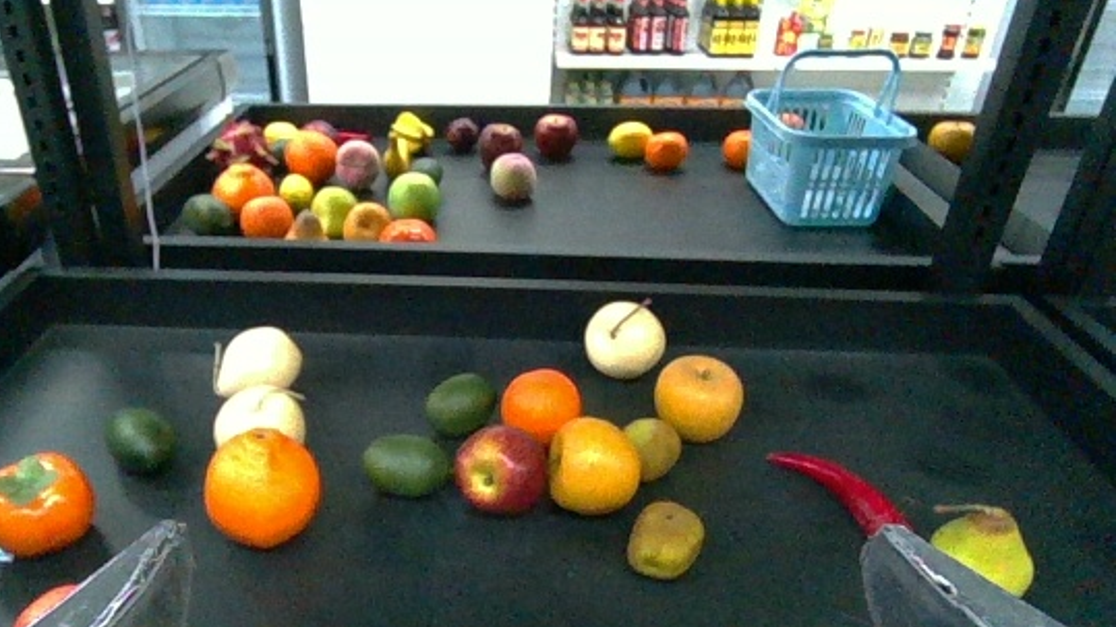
**Question:** If you kept only the pixel columns with index below width / 2, would the red chilli still be visible?
**Answer:** no

**Question:** Which way would you flick the red chilli, right or left from the camera's view, to widen its gap to the orange-yellow fruit at (597, 464)?
**Answer:** right

